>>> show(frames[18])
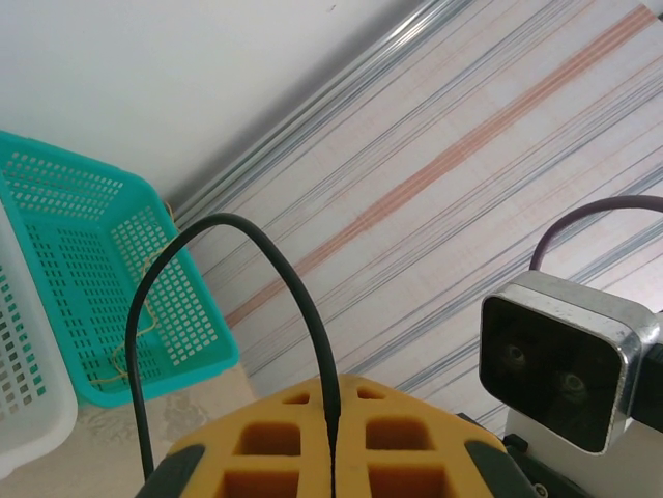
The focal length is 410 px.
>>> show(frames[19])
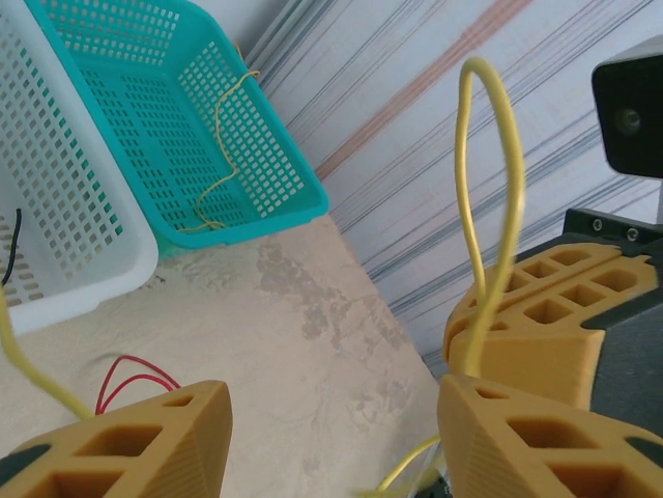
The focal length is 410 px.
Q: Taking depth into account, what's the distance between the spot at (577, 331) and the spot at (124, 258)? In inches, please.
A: The distance is about 11.7 inches.
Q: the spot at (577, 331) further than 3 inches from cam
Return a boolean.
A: True
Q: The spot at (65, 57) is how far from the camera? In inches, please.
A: It's roughly 13.5 inches from the lens.
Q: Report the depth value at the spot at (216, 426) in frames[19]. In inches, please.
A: Roughly 3.3 inches from the viewpoint.
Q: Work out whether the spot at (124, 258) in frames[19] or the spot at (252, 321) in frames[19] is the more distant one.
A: The spot at (252, 321) in frames[19] sits farther back.
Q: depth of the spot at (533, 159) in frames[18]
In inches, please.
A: I'd say 27.9 inches.
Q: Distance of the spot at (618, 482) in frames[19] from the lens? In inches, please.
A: About 2.3 inches from the camera.
